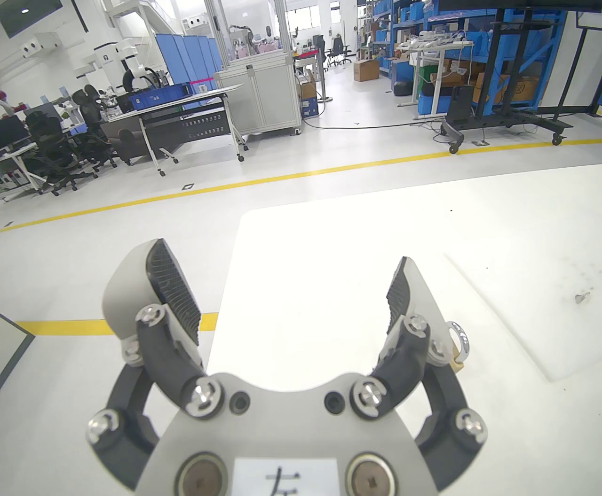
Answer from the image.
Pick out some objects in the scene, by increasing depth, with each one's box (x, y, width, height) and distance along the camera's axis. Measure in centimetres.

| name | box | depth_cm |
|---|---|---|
| white folding table | [207, 165, 395, 331] | 31.7 |
| black rolling stand | [441, 9, 132, 145] | 193.8 |
| cardboard box | [473, 72, 66, 32] | 208.7 |
| blue plastic bin | [128, 83, 65, 27] | 229.0 |
| white folding table | [397, 40, 77, 80] | 260.0 |
| blue plastic bin | [418, 92, 34, 23] | 260.6 |
| blue plastic bin | [410, 1, 14, 19] | 299.3 |
| cardboard box | [298, 70, 19, 30] | 329.0 |
| blue plastic bin | [301, 97, 17, 21] | 342.8 |
| black office chair | [72, 85, 46, 87] | 343.8 |
| blue plastic bin | [399, 8, 11, 15] | 360.5 |
| cardboard box | [354, 59, 26, 23] | 482.7 |
| black office chair | [327, 35, 25, 33] | 592.1 |

